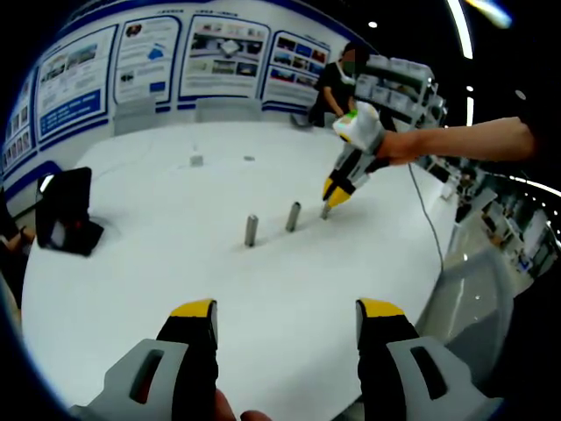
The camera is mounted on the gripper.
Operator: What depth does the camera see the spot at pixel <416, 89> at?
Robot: Its depth is about 164.7 cm.
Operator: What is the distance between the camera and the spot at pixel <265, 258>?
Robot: Depth: 27.6 cm.
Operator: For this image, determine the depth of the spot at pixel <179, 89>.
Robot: Looks like 138.8 cm.
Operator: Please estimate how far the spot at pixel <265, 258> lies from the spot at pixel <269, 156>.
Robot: About 42.0 cm apart.
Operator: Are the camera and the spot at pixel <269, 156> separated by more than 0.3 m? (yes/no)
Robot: Yes.
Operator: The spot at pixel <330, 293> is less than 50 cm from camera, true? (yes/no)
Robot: Yes.
